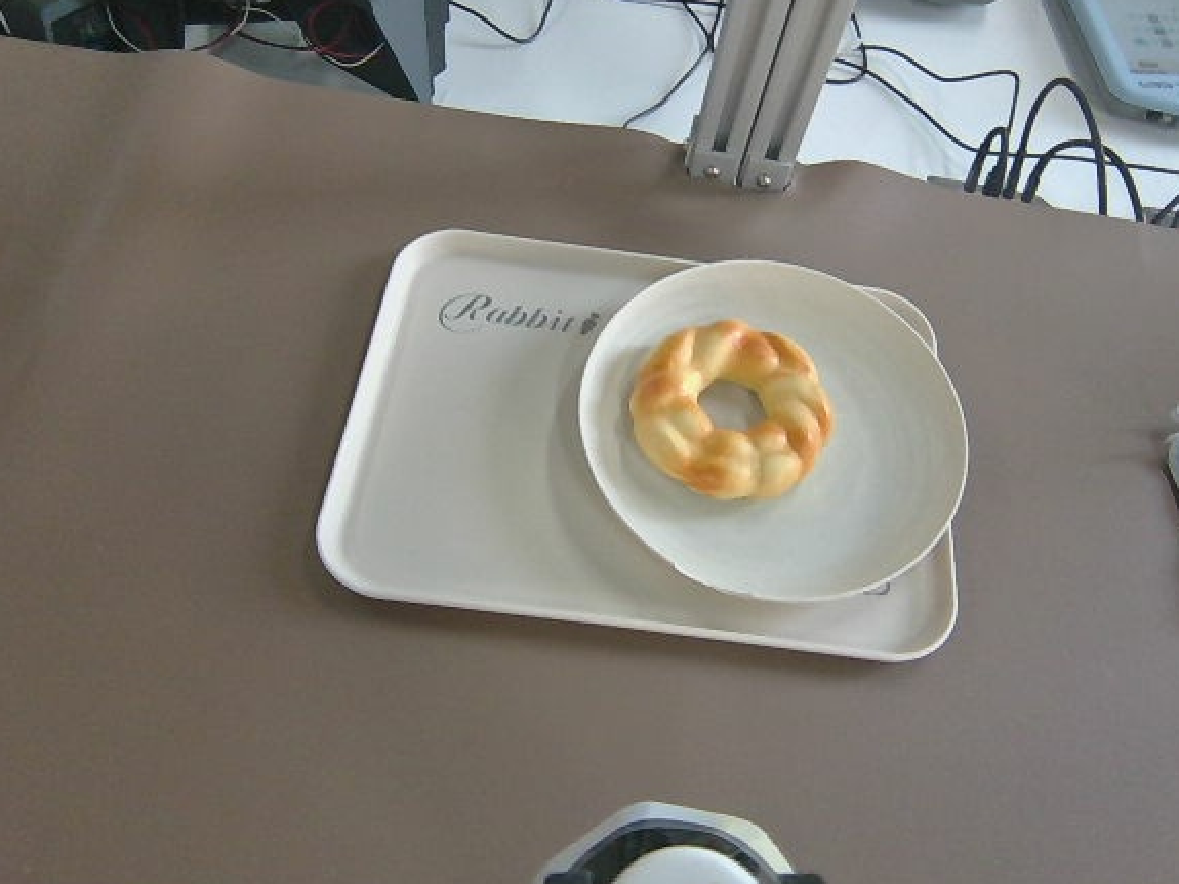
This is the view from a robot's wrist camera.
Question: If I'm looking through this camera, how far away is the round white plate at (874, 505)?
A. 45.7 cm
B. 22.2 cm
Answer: A.

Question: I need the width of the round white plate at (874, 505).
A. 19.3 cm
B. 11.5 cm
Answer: A.

